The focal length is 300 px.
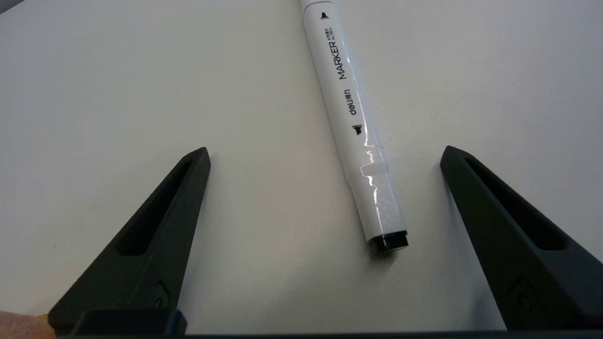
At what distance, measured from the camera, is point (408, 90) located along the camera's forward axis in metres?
0.14

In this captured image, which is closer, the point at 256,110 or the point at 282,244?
the point at 282,244

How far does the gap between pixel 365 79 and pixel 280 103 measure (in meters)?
0.04

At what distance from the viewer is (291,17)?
16.3 centimetres

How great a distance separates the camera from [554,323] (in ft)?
0.21

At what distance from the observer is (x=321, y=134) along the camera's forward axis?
0.439 ft

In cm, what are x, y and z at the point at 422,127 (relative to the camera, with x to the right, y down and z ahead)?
(5.1, -2.0, 13.4)

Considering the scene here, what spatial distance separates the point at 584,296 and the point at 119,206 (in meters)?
0.15

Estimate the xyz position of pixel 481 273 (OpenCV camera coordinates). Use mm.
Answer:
(64, 36, 109)

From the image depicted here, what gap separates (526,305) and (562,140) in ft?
0.30

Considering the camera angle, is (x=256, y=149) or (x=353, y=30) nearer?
(x=256, y=149)

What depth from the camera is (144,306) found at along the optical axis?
0.215 ft

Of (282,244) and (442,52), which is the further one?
(442,52)

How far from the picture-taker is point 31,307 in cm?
11.1

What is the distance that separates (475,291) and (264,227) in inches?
3.14

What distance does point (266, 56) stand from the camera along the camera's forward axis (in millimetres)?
152

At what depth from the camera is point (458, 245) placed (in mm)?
114

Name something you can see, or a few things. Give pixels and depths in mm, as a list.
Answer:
- black marker [351,117]: 121 mm
